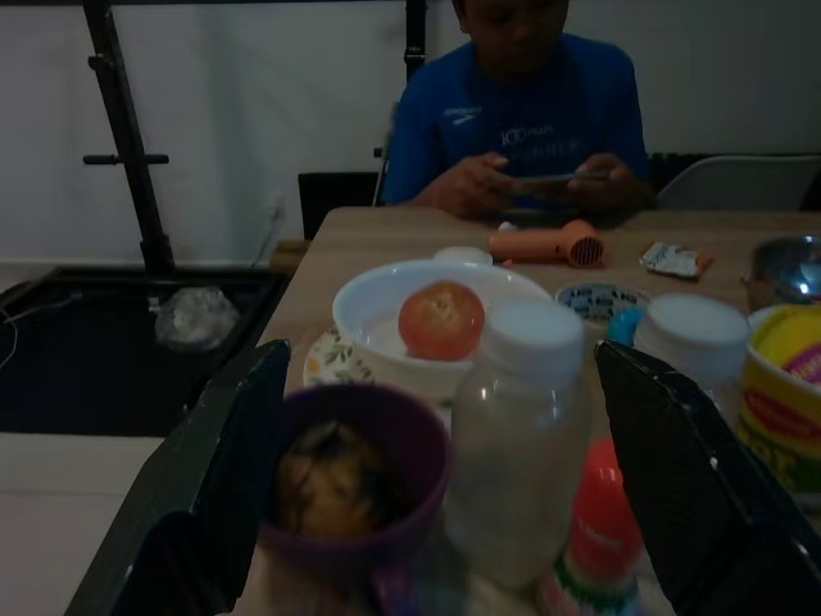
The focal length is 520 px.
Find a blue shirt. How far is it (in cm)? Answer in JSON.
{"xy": [577, 112], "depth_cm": 86.1}
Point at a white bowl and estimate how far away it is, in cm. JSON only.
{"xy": [368, 302], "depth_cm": 40.2}
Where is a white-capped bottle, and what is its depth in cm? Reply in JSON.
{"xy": [522, 398], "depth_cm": 19.8}
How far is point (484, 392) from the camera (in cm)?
21.4
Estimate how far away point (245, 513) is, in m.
0.08
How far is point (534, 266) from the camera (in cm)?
58.1
